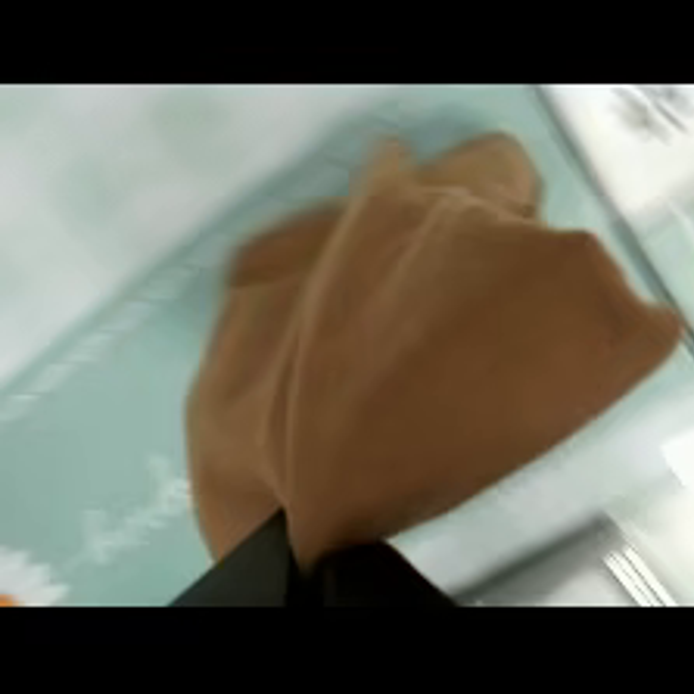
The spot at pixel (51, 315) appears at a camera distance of 485mm.
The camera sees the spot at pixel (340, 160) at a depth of 446mm.
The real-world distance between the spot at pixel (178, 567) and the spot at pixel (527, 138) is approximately 382mm.
